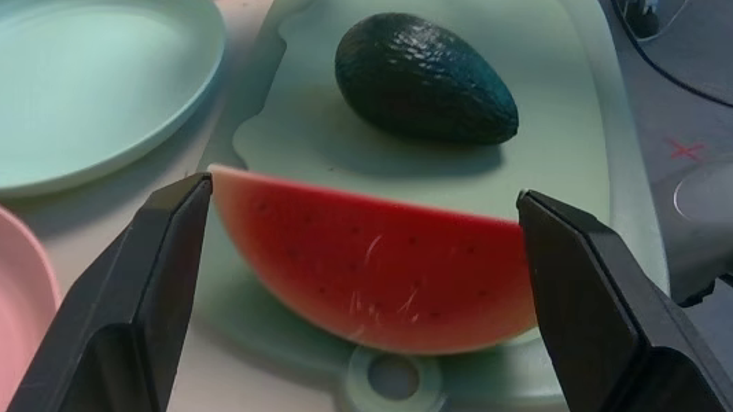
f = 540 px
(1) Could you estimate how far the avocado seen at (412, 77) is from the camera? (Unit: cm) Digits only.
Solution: 25.0
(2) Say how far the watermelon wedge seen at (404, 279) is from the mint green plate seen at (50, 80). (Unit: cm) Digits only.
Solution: 26.3
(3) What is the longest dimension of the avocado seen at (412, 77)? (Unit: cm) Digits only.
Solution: 8.4
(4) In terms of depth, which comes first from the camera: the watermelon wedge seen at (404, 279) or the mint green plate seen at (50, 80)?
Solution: watermelon wedge
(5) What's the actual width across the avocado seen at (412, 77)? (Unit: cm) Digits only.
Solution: 5.5
